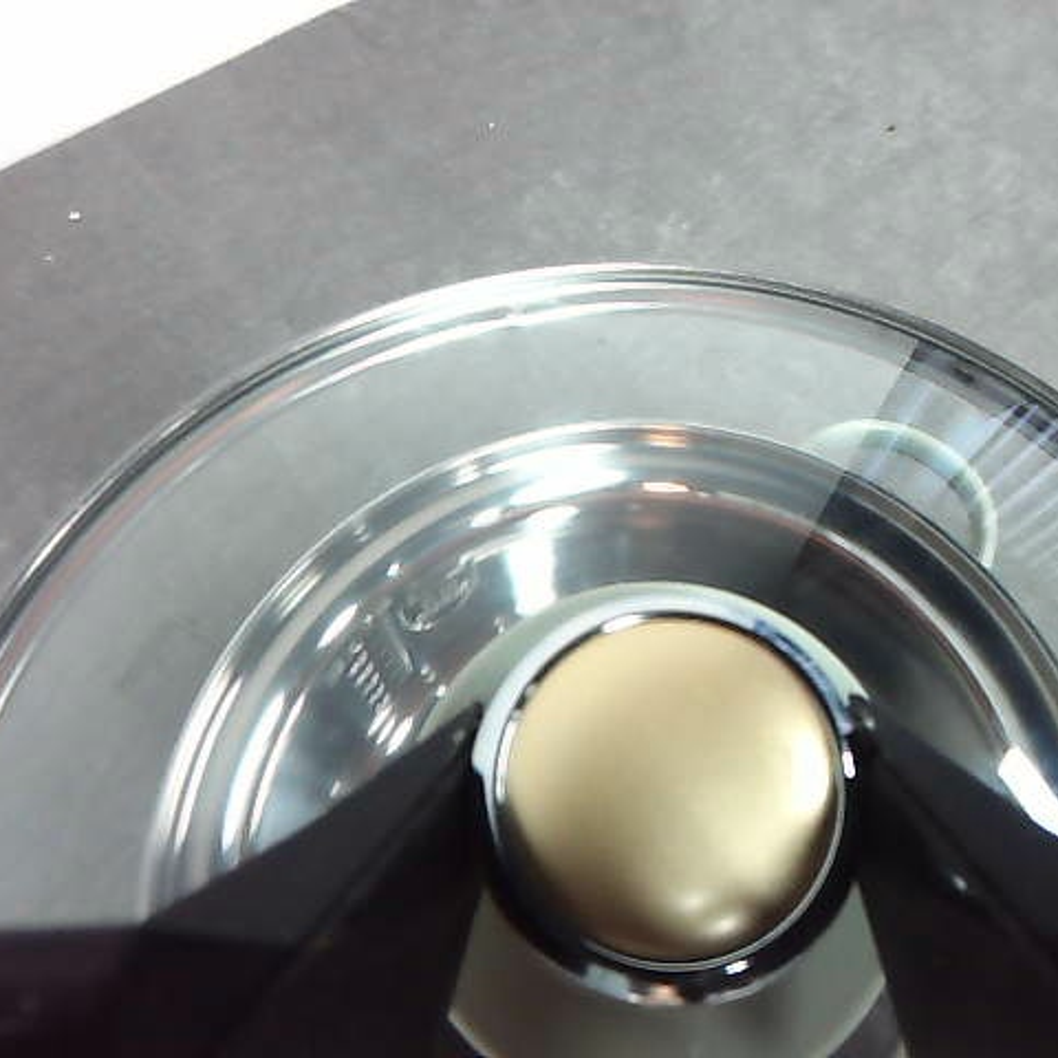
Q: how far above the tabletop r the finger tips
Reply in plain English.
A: The tips are 262 mm up.
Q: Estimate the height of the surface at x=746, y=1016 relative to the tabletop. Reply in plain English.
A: It's 251 mm up.
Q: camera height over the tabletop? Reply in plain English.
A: The camera is at 391 mm.
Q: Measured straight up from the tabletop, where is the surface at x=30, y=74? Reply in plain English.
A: Its height is 44 mm.
